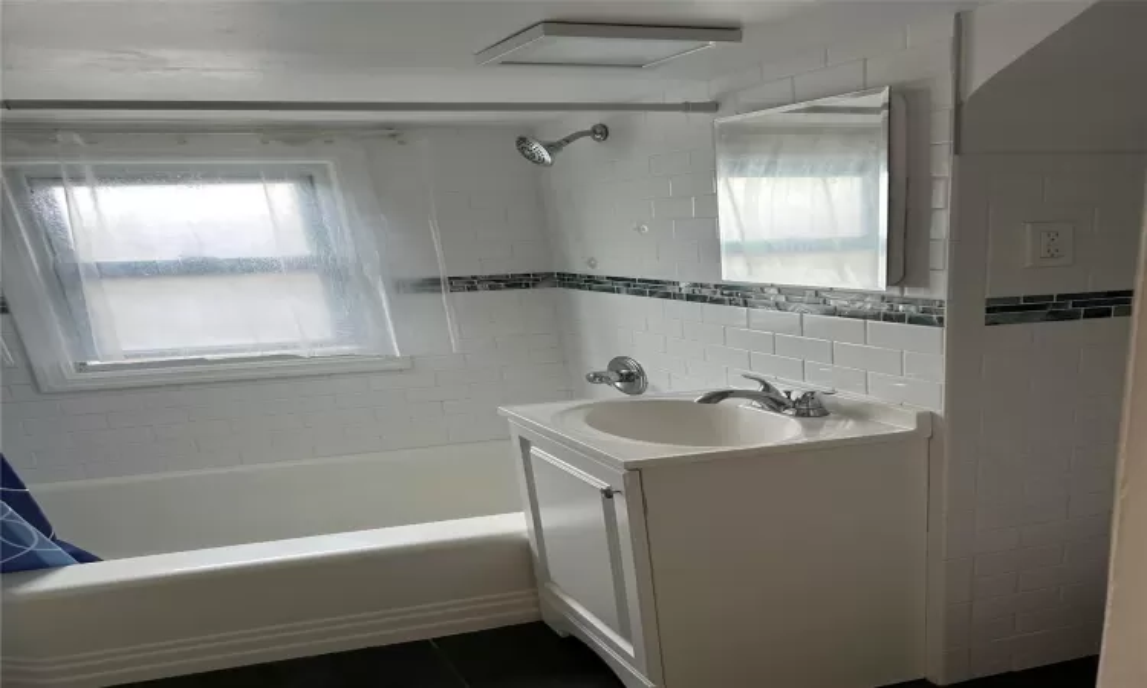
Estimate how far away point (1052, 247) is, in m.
1.802
